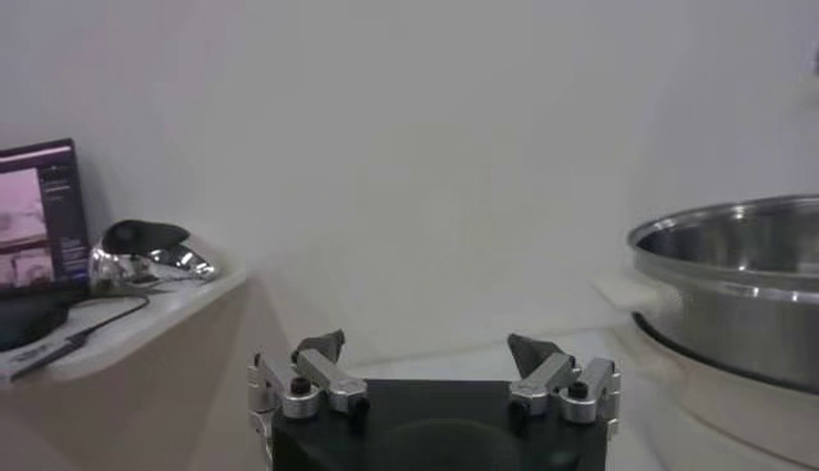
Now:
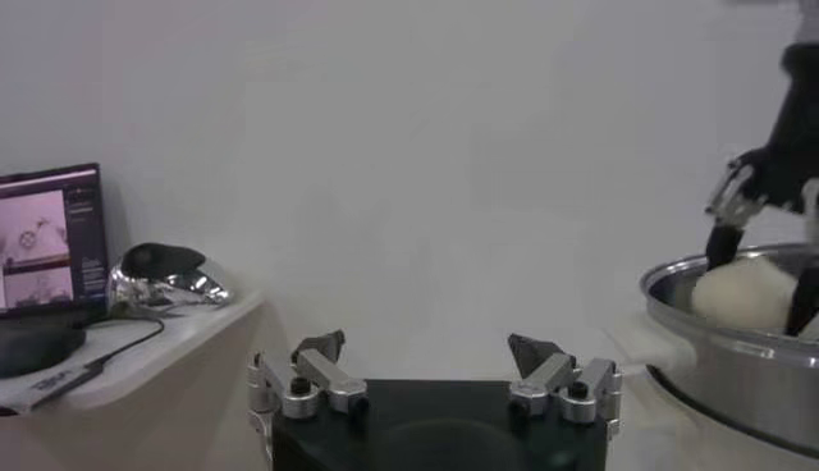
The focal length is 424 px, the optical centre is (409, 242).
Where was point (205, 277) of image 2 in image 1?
[190, 252]
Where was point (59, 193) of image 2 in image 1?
[32, 172]
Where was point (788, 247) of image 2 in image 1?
[771, 201]
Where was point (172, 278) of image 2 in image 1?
[156, 253]
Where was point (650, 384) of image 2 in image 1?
[636, 333]
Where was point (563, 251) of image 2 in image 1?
[550, 218]
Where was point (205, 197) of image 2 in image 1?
[186, 172]
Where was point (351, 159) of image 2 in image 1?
[335, 129]
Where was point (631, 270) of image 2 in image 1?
[617, 235]
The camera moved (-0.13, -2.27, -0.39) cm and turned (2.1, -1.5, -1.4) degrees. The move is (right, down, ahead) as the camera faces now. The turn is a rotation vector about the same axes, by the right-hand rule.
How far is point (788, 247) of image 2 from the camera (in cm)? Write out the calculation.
Same point in image 1: (771, 201)
Lens distortion: small
With the camera's turn undone = (771, 201) rotated by (-2.1, 1.5, 1.4) degrees = (790, 225)
Parallax in y = 225 - 247 = -22 px
Pixels from centre = 225 - 242 = -17 px
Depth = (focal length * move down - pixels from centre * move ahead) / parallax = (424 * (-2.27) - (-17) * (-0.39)) / (-22) = (-962.48 - 6.63) / (-22) = -969.11 / (-22) = 44.1 cm
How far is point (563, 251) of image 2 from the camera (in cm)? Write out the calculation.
Same point in image 1: (550, 218)
Lens distortion: small
With the camera's turn undone = (550, 218) rotated by (-2.1, 1.5, 1.4) degrees = (563, 237)
Parallax in y = 237 - 251 = -14 px
Pixels from centre = 237 - 242 = -5 px
Depth = (focal length * move down - pixels from centre * move ahead) / parallax = (424 * (-2.27) - (-5) * (-0.39)) / (-14) = (-962.48 - 1.95) / (-14) = -964.43 / (-14) = 68.9 cm
